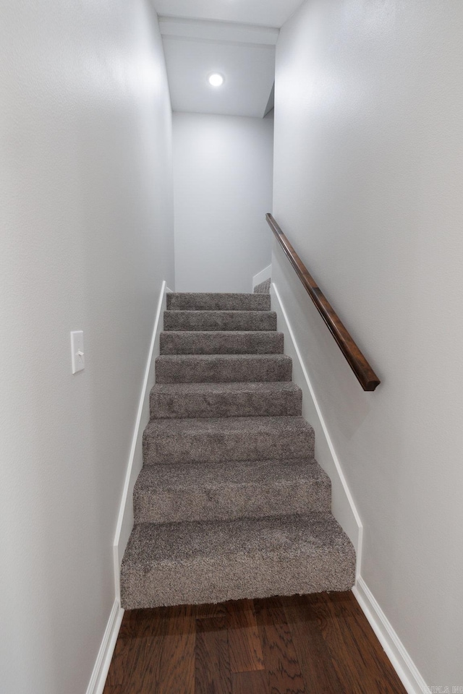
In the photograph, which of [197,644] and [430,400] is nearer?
[430,400]

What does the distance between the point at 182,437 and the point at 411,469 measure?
3.53 ft

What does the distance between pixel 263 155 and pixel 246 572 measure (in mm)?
3914

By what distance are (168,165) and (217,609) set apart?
3.13 m

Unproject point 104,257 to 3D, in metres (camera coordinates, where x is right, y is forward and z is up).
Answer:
(-0.42, 1.16, 0.30)

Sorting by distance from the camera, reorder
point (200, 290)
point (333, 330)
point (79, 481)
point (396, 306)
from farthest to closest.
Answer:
point (200, 290) → point (333, 330) → point (396, 306) → point (79, 481)

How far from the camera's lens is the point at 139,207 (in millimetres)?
1770

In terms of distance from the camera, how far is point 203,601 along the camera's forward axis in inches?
53.7

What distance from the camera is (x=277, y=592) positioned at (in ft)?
4.58

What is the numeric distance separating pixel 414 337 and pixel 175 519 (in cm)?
125

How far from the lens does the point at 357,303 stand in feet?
4.68

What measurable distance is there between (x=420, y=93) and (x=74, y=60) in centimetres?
96

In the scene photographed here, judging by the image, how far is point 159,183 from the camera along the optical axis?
98.0 inches

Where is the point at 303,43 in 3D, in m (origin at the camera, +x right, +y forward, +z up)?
(0.42, 2.04, 1.77)

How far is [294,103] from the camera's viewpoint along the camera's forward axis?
221 cm

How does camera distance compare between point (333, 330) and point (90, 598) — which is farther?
point (333, 330)

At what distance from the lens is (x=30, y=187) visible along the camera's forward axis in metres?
0.68

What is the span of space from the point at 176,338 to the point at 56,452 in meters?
1.68

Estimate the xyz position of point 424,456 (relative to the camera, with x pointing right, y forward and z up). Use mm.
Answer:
(568, 1027, -323)

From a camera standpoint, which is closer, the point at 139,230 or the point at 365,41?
the point at 365,41

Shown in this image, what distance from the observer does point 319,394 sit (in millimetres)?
1831

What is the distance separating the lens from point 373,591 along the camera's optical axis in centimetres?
131

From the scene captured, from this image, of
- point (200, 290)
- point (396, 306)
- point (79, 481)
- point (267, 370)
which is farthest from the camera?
point (200, 290)
